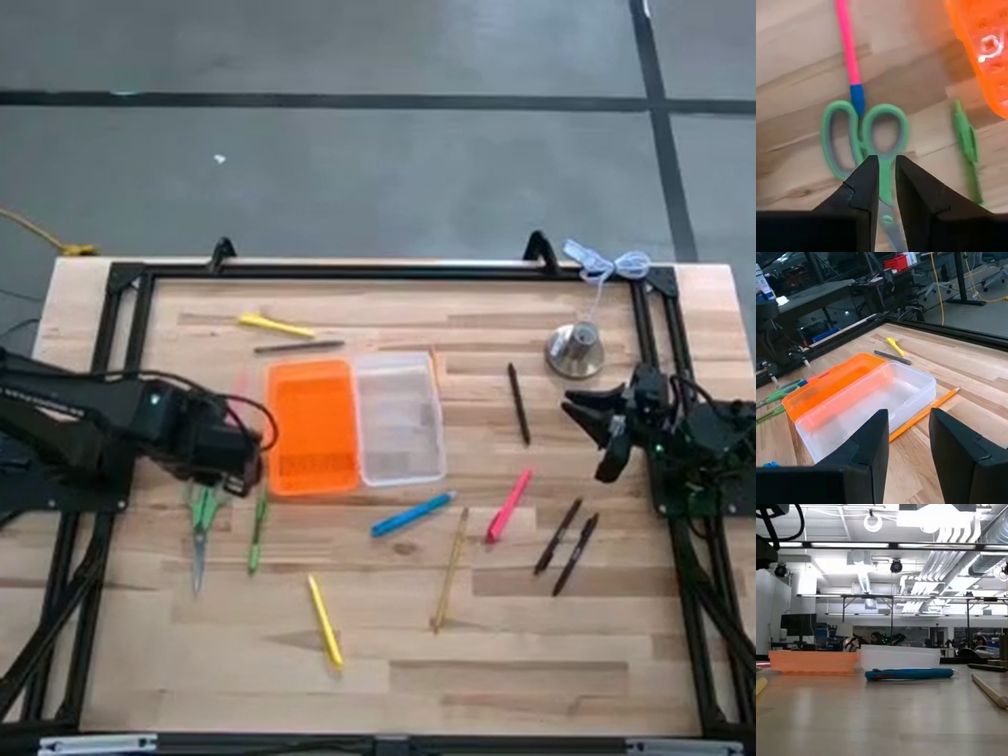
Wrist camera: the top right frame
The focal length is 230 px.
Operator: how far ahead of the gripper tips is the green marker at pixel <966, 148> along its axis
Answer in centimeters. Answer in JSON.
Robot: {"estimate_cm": 8.6}
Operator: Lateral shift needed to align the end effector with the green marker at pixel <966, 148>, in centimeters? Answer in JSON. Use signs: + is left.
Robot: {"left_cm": -7.7}
